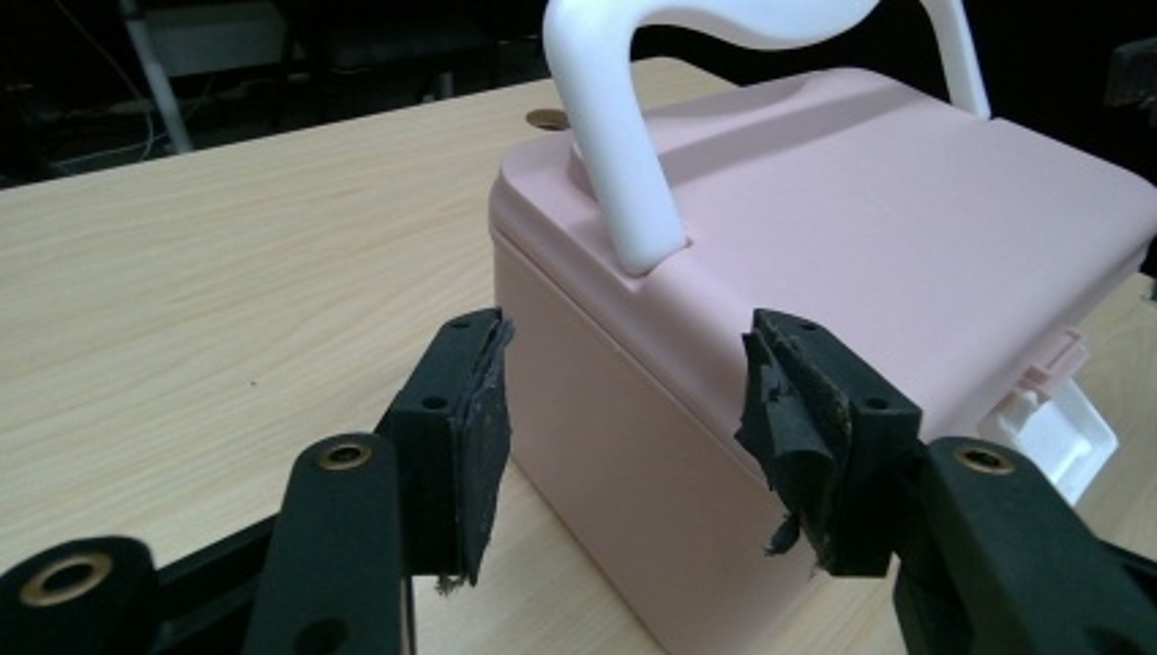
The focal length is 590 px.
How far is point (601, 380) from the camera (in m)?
0.181
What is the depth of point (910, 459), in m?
0.071
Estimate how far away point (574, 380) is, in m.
0.195
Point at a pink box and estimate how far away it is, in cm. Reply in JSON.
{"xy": [899, 219], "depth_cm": 17.6}
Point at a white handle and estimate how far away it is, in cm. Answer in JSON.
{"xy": [588, 28], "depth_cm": 14.1}
